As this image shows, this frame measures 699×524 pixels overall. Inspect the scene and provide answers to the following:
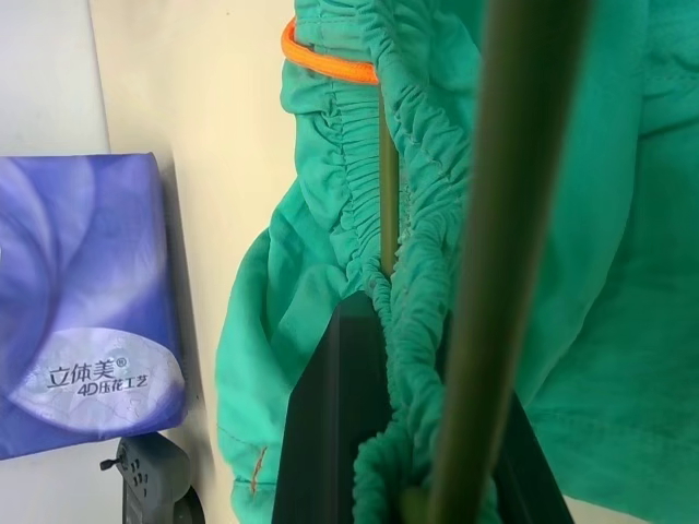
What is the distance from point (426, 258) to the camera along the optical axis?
0.074 m

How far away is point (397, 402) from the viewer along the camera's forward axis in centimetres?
6.9

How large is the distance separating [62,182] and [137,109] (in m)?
0.176

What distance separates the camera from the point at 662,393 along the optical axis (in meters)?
0.119

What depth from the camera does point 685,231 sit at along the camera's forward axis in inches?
4.49

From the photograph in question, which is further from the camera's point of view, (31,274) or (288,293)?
(31,274)

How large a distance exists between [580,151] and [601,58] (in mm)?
23

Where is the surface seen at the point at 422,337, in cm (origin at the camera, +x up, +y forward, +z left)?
(-1.3, 7.4, -1.3)

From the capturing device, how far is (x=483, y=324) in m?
0.071

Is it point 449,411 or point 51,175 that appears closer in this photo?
point 449,411

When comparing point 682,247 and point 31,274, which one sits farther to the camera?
point 31,274

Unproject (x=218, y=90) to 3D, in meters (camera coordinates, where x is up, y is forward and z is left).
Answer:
(0.134, 0.330, 0.100)

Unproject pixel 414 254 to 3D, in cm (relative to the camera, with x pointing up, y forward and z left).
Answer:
(0.1, 7.5, -1.1)

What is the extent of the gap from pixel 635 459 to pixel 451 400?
92mm

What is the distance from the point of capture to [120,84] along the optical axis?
530mm

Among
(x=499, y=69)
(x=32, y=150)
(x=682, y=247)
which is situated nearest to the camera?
(x=499, y=69)

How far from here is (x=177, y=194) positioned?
1.332 feet

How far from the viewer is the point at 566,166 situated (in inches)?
4.32

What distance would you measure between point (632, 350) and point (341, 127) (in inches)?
4.14

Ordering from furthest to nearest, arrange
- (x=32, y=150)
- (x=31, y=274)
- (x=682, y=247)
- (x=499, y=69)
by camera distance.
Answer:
(x=32, y=150) > (x=31, y=274) > (x=682, y=247) > (x=499, y=69)

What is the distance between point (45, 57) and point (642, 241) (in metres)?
0.644

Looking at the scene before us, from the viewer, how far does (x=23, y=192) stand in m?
0.344

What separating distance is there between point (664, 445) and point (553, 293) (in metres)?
0.055
